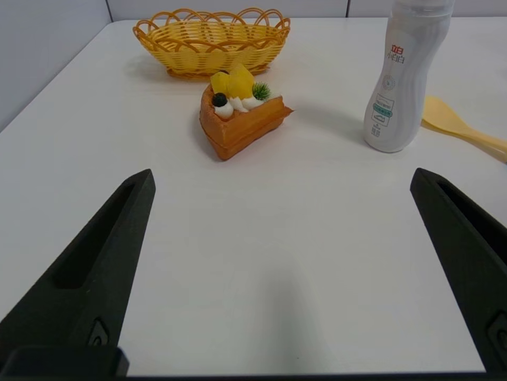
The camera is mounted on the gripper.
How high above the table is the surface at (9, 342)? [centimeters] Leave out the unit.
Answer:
12.0
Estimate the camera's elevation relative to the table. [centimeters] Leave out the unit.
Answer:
18.1
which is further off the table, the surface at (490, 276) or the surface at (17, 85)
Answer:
surface at (490, 276)
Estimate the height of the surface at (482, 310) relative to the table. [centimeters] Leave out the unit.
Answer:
10.2
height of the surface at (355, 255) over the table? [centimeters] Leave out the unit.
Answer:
0.0
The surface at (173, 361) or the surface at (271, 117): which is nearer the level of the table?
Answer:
surface at (173, 361)
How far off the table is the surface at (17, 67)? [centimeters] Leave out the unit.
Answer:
3.4
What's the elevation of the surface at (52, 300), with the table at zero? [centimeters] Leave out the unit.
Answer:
11.8
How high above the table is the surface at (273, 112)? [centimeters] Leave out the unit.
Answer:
2.4
